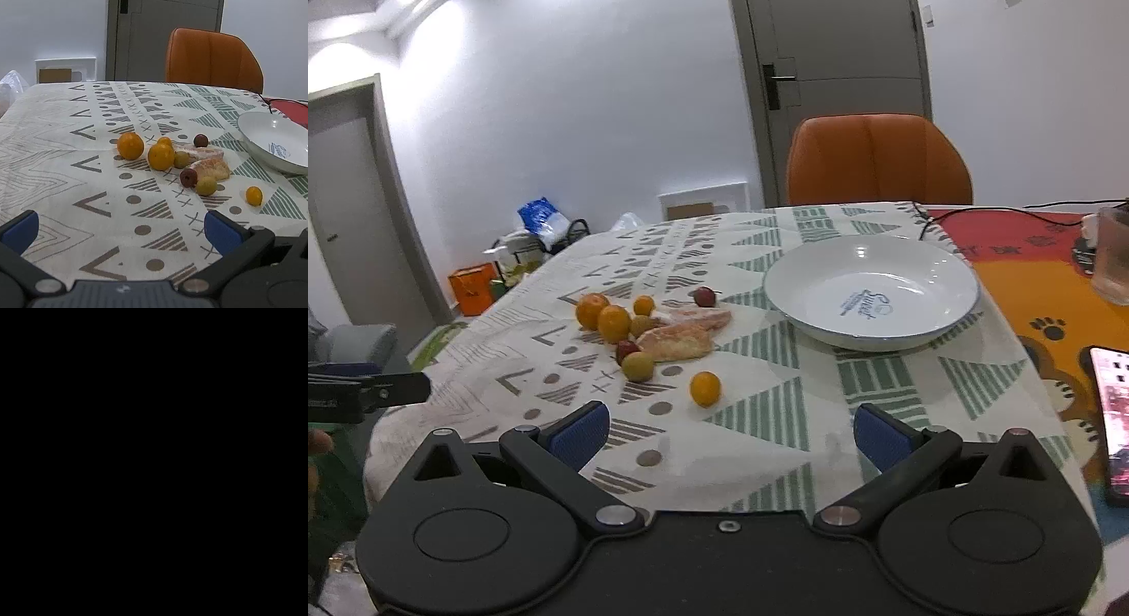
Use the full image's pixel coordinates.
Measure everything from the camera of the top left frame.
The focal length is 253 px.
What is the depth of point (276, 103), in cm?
68.4
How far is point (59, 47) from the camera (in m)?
1.67
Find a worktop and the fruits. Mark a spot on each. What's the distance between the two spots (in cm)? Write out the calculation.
Worktop: at (58, 143), depth ≈ 39.8 cm
Fruits: at (161, 157), depth ≈ 34.5 cm
Difference in the image plane ≈ 15.9 cm
Depth difference = 39.8 - 34.5 = 5.3 cm
Total distance = √(difference in the image plane² + depth difference²) = √(15.9² + 5.3²) = 16.8 cm
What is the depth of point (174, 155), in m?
0.35
